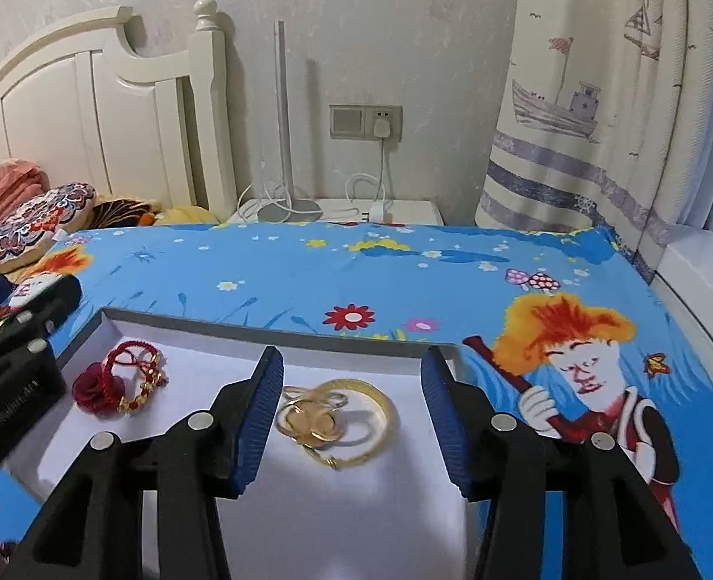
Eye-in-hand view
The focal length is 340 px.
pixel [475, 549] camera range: 11.4 cm
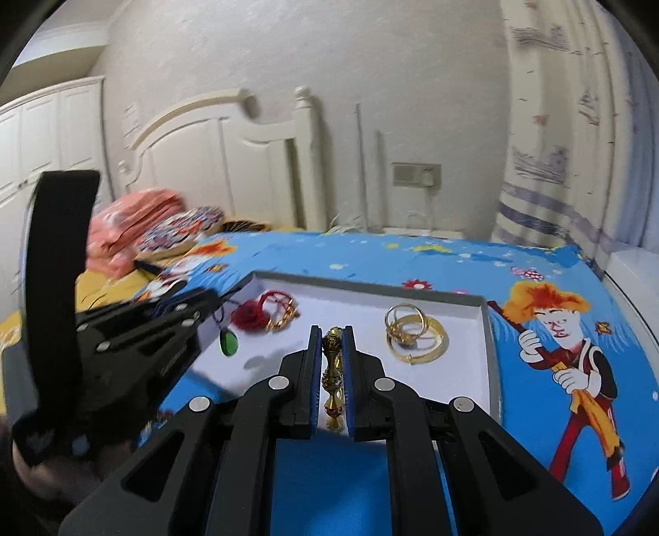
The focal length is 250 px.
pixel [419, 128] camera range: 73.3 cm
